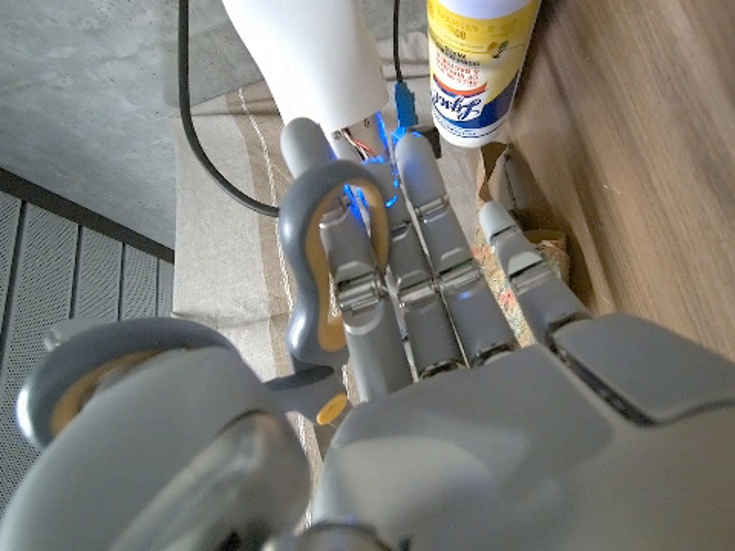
Of the two, pixel column 483, row 78 and pixel column 117, row 210, the one nearest the camera is pixel column 483, row 78.
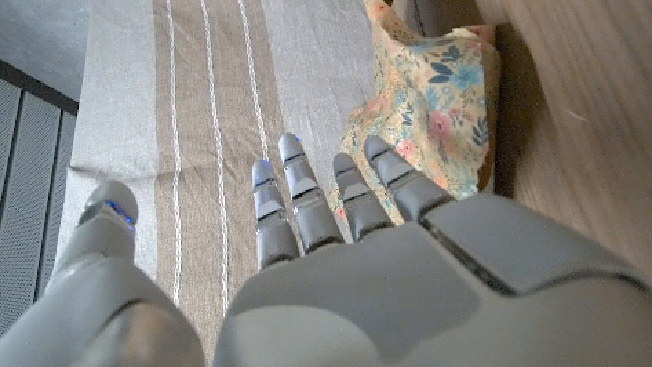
Of the two, pixel column 456, row 55 and pixel column 611, row 28, the one nearest the camera is pixel column 611, row 28.
